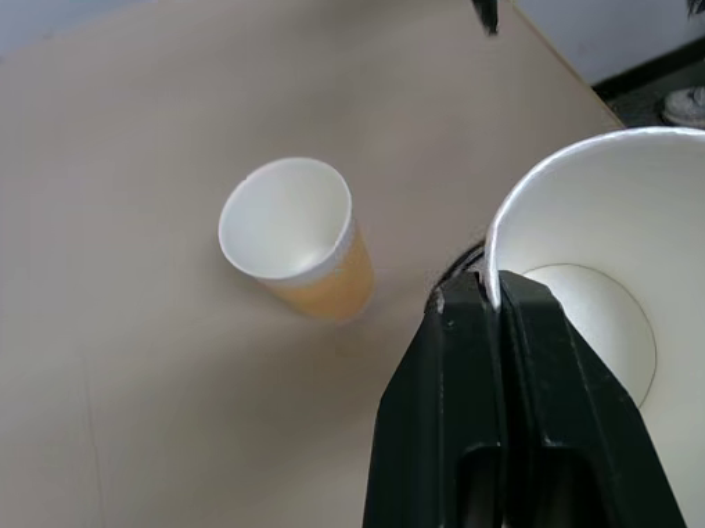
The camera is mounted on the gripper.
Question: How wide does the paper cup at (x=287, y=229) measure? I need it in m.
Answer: 0.066

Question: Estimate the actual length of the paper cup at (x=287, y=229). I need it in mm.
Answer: 94

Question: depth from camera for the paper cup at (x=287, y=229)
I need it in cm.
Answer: 30.0

